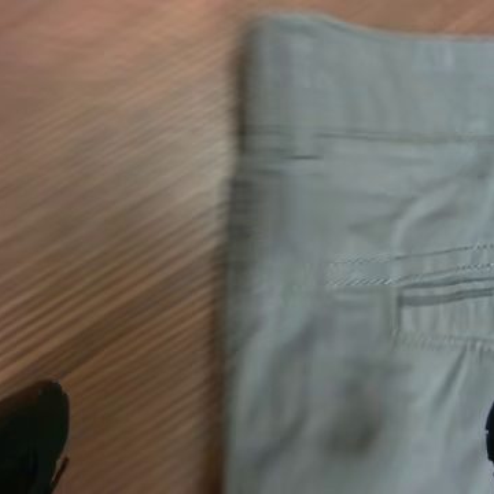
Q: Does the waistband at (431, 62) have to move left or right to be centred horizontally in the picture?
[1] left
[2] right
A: [1] left
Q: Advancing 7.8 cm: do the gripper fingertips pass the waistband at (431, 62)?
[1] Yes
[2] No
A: [2] No
